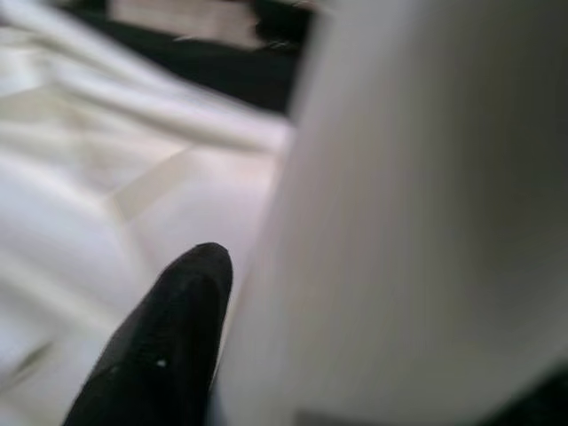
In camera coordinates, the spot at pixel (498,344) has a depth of 2.8 in.
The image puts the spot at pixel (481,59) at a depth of 3.7 in.
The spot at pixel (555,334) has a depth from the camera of 2.7 in.
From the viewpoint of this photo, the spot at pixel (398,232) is 3.6 in away.
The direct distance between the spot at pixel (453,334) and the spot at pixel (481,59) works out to 2.8 in.
